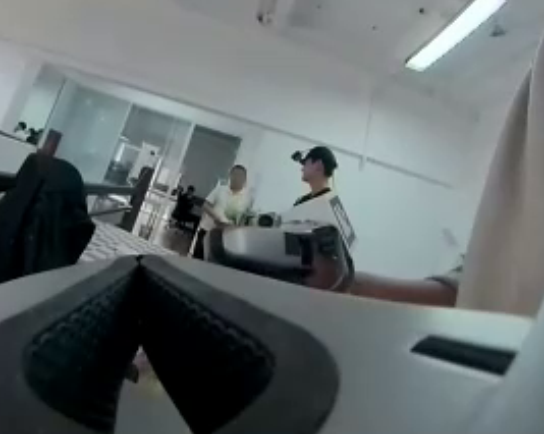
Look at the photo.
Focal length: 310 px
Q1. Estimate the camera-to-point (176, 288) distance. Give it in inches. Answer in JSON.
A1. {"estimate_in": 4.0}

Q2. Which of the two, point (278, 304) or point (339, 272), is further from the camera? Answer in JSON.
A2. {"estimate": "point (339, 272)"}

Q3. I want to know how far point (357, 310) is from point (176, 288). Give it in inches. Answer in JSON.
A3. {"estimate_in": 2.1}

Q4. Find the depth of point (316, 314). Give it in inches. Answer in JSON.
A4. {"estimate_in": 3.7}

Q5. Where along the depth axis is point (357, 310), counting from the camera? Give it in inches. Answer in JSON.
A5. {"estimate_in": 3.8}

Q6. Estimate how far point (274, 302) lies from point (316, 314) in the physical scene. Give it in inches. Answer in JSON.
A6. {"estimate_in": 0.5}

